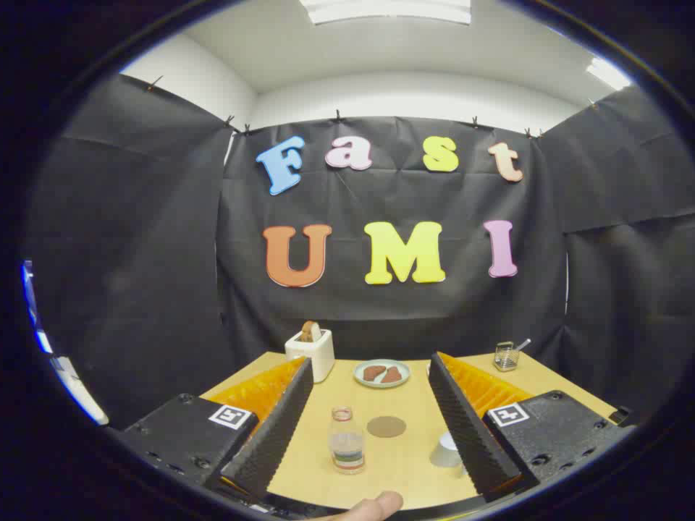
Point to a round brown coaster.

column 386, row 425

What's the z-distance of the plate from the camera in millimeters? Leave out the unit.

738

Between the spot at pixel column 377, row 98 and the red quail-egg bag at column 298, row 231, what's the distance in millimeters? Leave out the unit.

Not in this picture.

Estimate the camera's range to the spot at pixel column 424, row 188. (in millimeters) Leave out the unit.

1030

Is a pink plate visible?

No.

